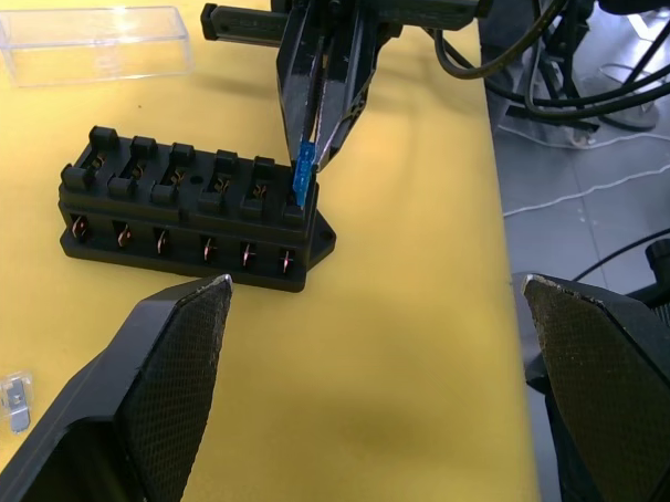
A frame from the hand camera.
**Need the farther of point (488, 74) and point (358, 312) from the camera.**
point (488, 74)

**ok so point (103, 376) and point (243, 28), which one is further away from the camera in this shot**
point (243, 28)

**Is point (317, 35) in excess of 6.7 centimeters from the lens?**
yes

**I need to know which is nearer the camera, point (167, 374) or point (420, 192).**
point (167, 374)

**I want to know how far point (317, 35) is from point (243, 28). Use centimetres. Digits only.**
4.5

